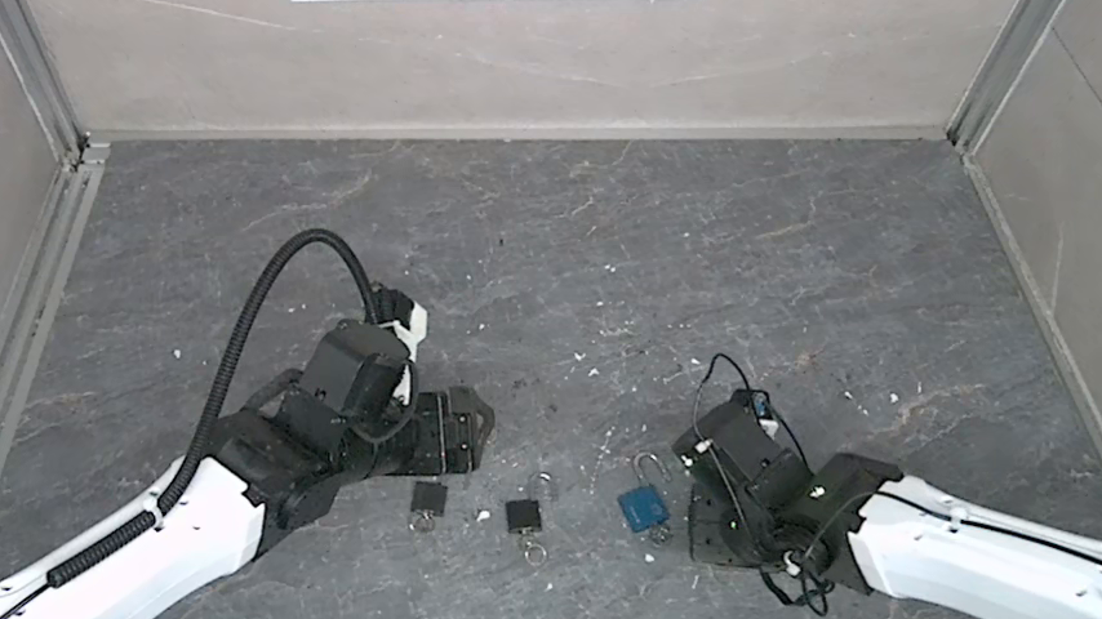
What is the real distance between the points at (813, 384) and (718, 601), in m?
0.27
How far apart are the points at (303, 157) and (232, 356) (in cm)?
63.0
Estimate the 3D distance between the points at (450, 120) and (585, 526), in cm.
56.7
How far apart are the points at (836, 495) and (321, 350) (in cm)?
35.8
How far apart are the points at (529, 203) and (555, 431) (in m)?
0.31
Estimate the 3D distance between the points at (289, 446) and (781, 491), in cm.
35.4
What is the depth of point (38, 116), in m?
1.20
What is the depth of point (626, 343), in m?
1.03
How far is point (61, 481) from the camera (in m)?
0.93
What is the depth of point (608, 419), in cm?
97.6
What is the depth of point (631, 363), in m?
1.02
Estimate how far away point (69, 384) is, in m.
1.00
